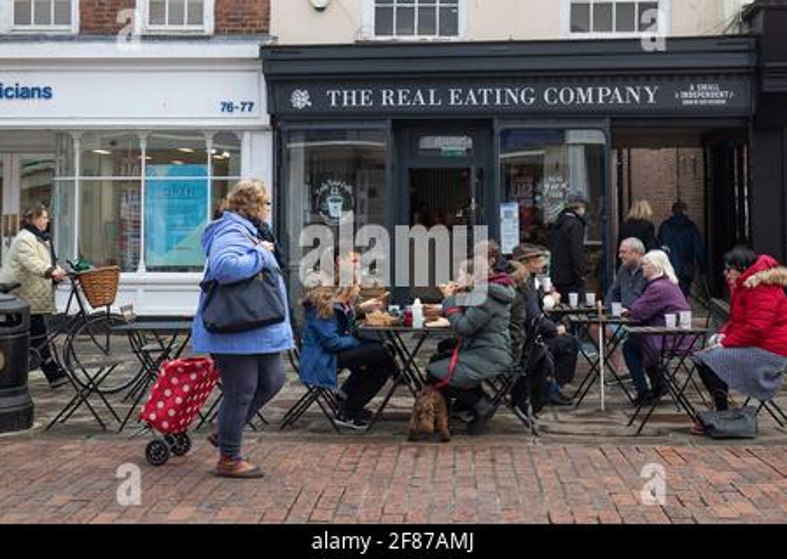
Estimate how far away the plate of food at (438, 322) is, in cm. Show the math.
Endpoints: (424, 323), (450, 323)
Actual size ≈ 18.8 cm
Apparent size = 450 − 424 = 26 px
Focal length ≈ 980 px
Distance = focal length × actual size / apparent size = 980 × 18.8 / 26 = 708.6 cm
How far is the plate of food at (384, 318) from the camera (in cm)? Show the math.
Endpoints: (365, 318), (399, 319)
Actual size ≈ 25.1 cm
Apparent size = √((399 − 365)² + (319 − 318)²) = 34 px
Distance = focal length × actual size / apparent size = 980 × 25.1 / 34 = 723.5 cm
